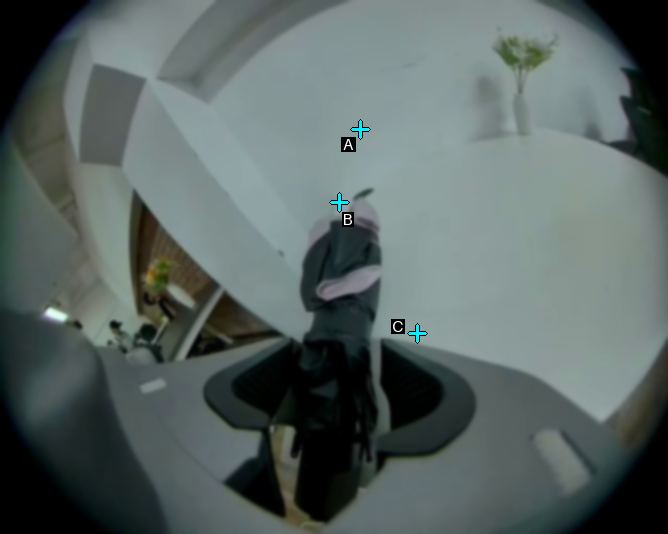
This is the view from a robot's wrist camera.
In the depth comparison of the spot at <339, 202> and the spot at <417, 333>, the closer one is the spot at <417, 333>.
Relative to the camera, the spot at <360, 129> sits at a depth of 376 mm.
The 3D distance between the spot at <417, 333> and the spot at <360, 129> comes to 521 mm.
